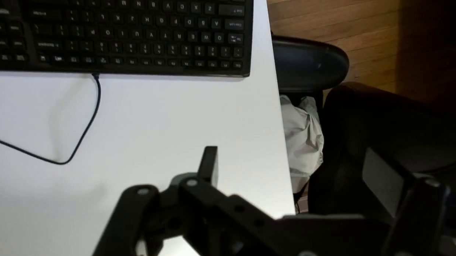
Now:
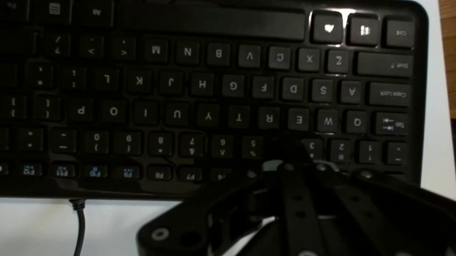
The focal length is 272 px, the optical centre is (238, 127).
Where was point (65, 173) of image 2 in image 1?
[90, 60]
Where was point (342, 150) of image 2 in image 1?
[213, 51]
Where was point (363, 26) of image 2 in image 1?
out of view
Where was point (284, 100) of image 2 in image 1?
[185, 27]
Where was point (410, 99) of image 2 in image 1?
[243, 27]
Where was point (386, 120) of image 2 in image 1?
[232, 37]
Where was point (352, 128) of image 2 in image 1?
[217, 41]
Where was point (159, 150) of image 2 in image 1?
[130, 50]
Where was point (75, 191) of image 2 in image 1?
[94, 69]
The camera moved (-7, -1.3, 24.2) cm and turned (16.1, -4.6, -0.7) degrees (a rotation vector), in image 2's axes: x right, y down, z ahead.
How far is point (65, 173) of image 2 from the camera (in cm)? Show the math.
In image 1: (90, 60)
Lens distortion: small
With the camera's turn undone = (90, 60) rotated by (-16.1, 4.6, 0.7) degrees = (121, 137)
Disparity in x = 121 − 65 = 56 px
Pixels from centre = 121 − 238 = -117 px
Depth = (focal length × move right − pixels from centre × move ahead) ÷ disparity = (272 × (-7) − (-117) × 24.2) ÷ 56 = (-1904 − (-2831.4)) ÷ 56 = 927.4 ÷ 56 = 16.6 cm
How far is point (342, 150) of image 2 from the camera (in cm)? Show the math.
In image 1: (213, 51)
Lens distortion: small
With the camera's turn undone = (213, 51) rotated by (-16.1, 4.6, 0.7) degrees = (236, 129)
Disparity in x = 236 − 342 = -106 px
Pixels from centre = 236 − 238 = -2 px
Depth = (focal length × move right − pixels from centre × move ahead) ÷ disparity = (272 × (-7) − (-2) × 24.2) ÷ (-106) = (-1904 − (-48.4)) ÷ (-106) = -1855.6 ÷ (-106) = 17.5 cm
